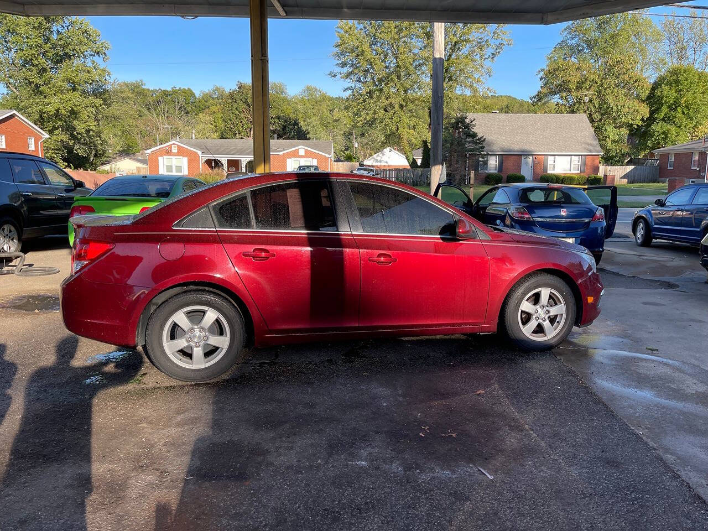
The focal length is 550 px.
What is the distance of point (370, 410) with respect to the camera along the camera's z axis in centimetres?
409

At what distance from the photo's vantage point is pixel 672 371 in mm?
5043

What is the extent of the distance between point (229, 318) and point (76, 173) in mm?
33538

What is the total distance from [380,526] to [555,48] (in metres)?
77.4

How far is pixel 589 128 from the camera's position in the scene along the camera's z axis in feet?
168

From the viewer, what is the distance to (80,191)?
12.0 meters

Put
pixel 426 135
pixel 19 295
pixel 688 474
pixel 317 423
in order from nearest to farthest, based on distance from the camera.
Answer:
pixel 688 474, pixel 317 423, pixel 19 295, pixel 426 135

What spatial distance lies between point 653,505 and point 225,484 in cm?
233

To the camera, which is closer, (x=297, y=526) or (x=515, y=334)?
(x=297, y=526)

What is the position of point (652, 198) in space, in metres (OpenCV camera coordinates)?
(17.97, -4.01, 33.31)

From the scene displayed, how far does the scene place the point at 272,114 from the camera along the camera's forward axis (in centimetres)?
7344

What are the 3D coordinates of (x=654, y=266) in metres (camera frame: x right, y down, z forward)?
(5.85, 0.03, 10.80)

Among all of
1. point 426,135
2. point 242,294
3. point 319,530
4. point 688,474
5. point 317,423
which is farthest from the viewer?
point 426,135

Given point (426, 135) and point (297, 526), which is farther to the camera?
point (426, 135)

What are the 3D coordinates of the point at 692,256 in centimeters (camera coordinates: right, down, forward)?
(745, -20, 1220)

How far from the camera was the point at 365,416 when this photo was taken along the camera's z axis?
13.1 ft

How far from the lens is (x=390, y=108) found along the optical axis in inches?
2131

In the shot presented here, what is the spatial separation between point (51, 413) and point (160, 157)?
5637 centimetres

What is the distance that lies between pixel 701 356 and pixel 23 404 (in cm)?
605

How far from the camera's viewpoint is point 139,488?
10.1 feet

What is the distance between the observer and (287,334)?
478 centimetres

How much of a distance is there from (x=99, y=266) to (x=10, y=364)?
4.74 ft

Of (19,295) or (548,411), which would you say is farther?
(19,295)
